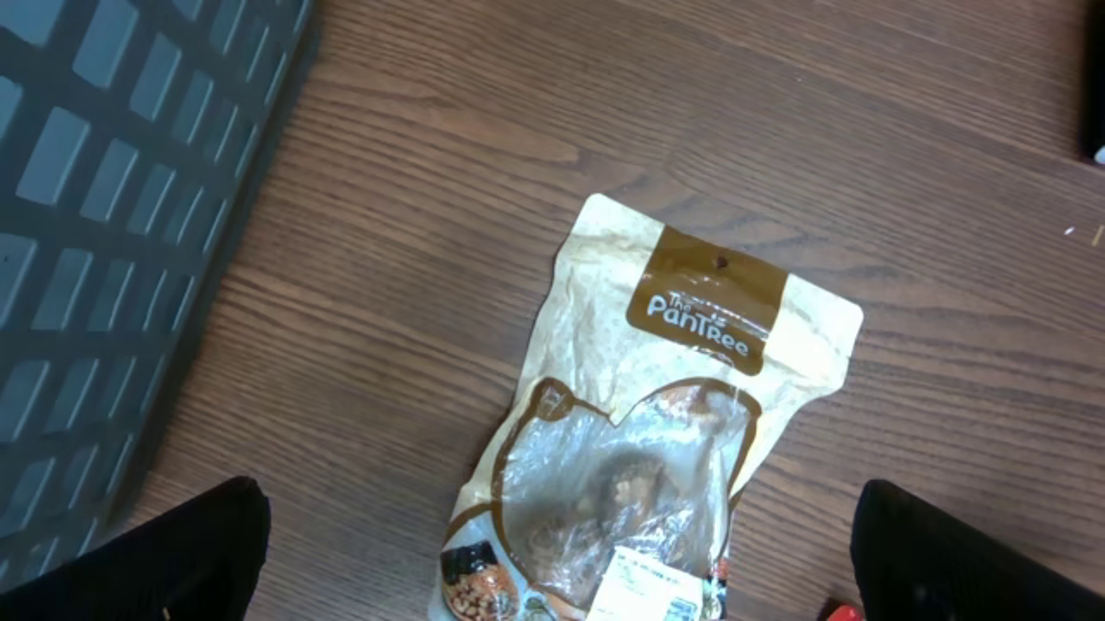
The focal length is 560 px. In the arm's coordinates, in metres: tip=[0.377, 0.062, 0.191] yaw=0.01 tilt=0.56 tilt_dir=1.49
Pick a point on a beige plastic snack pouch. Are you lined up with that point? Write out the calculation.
Beige plastic snack pouch: pixel (688, 342)
Spot straight below the gripper: (531, 417)
Error right in the image ≈ 0.074 m
Error up in the image ≈ 0.037 m
Image right, in the arm's axes = (cos(yaw), sin(yaw)) = (cos(0.01), sin(0.01)) = (1.000, 0.010)
Image up, in the arm's axes = (-sin(yaw), cos(yaw)) = (-0.010, 1.000)
Move = error right × image right + error up × image up = 0.074 × (1.000, 0.010) + 0.037 × (-0.010, 1.000) = (0.074, 0.038) m
New position = tip + move = (0.377, 0.062) + (0.074, 0.038) = (0.451, 0.100) m
Length of the move = √(0.074² + 0.038²) = 0.083 m
Lined up (within 0.02 m)? 0.083 ≥ 0.02, so no
